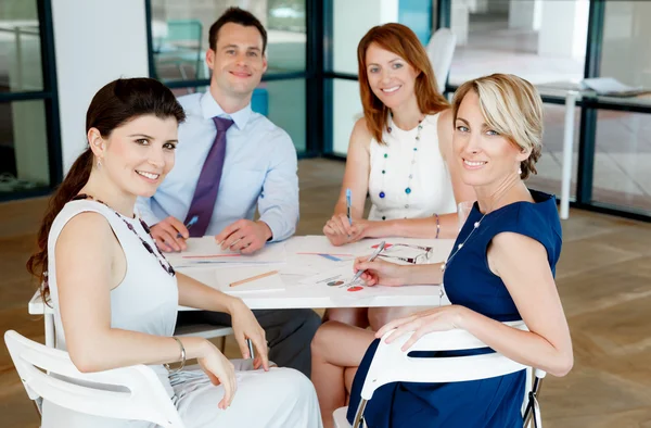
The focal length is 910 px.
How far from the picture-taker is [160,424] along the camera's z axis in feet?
5.94

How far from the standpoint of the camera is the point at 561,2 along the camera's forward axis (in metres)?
6.53

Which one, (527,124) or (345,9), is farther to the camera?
(345,9)

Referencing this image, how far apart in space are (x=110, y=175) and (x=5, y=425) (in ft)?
5.36

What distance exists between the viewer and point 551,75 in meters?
6.64

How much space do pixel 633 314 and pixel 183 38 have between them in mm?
4426

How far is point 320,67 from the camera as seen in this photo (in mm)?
8180

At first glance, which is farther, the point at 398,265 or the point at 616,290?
the point at 616,290

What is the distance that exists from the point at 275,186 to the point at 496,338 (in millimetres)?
1552

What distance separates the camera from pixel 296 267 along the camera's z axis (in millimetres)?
2562

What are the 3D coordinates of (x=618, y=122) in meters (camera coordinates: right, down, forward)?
(2.02, -0.63, 6.24)

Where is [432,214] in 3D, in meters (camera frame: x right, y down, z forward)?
(0.38, 0.00, 3.25)

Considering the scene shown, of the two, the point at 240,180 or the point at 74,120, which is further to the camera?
the point at 74,120

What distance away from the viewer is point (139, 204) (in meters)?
3.07

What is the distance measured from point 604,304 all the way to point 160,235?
2616mm

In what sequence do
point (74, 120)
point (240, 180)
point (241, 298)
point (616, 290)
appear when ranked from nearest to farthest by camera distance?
point (241, 298) < point (240, 180) < point (616, 290) < point (74, 120)

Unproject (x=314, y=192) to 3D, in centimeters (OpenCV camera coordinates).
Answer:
(-9, -16, 692)

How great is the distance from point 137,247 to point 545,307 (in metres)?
0.87

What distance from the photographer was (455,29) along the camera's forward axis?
7.36m

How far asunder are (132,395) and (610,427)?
2.05 m

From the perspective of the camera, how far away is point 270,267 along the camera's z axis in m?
2.57

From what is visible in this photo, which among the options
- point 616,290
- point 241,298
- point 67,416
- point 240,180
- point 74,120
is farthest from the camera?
point 74,120

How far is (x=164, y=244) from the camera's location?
2707 mm
